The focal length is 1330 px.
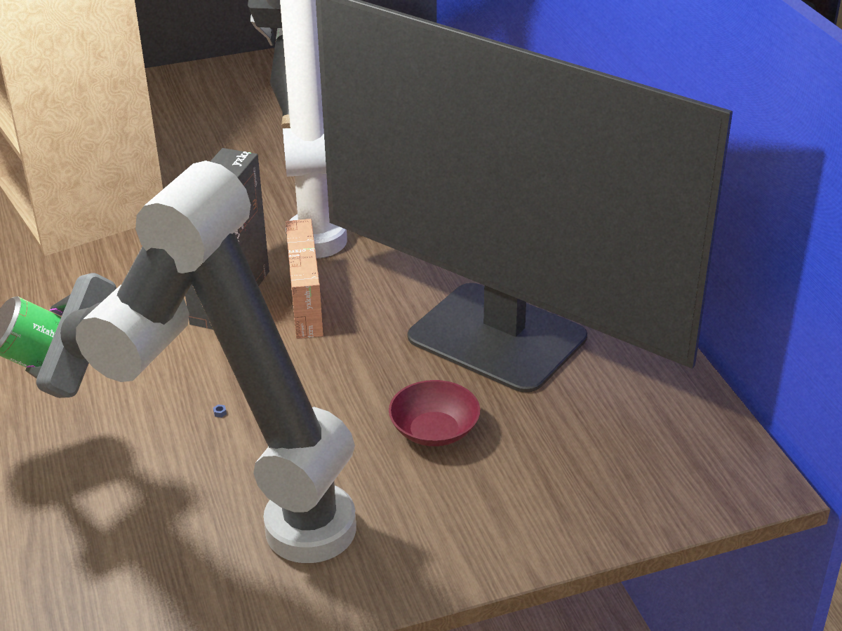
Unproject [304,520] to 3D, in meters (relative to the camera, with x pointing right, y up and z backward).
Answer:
(-0.136, -0.240, -1.551)

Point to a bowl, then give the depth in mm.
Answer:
(434, 412), 1772 mm

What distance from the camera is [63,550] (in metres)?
1.588

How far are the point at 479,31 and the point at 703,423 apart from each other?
1.049 metres

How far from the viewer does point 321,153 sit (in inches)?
77.48

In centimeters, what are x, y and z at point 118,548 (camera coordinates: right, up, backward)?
(-36.1, -27.9, -158.9)

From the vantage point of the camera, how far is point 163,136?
2.379 m

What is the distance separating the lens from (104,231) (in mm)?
2116

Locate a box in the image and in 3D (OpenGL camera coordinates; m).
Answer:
[304,279], at (-0.164, 0.051, -1.865)

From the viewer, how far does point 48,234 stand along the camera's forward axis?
2.066m

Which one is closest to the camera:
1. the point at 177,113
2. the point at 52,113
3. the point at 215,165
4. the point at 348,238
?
the point at 215,165

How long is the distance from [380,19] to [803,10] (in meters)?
0.536

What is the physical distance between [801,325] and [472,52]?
1.733ft

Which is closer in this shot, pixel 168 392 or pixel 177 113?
pixel 168 392

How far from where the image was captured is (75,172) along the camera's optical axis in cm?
203.4

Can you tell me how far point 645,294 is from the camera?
169.1cm

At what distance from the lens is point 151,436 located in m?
1.746

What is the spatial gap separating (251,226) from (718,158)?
72.4cm

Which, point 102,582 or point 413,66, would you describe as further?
point 413,66
